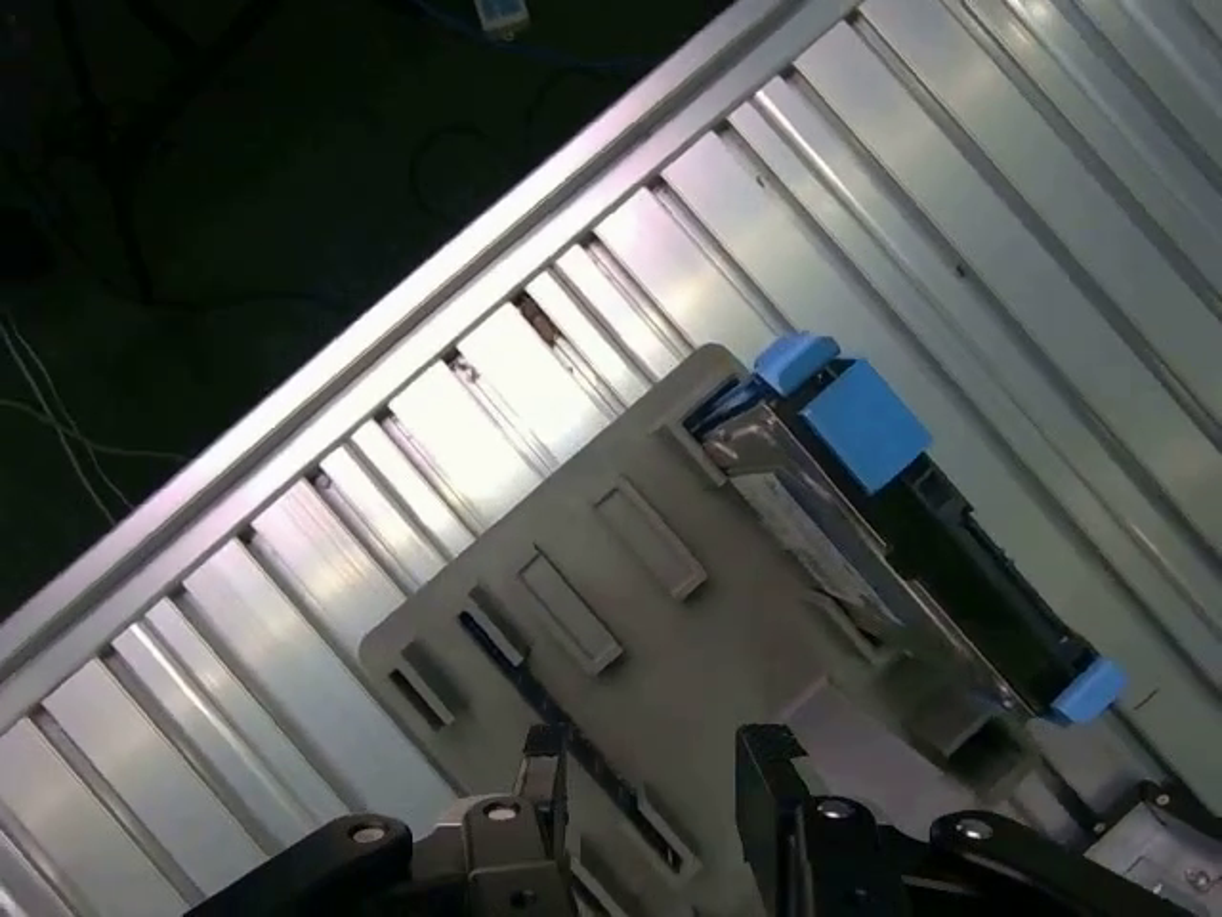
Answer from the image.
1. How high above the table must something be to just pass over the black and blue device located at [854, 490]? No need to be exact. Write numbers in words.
Sixteen centimetres.
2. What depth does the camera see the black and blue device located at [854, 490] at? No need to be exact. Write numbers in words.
Eighteen centimetres.
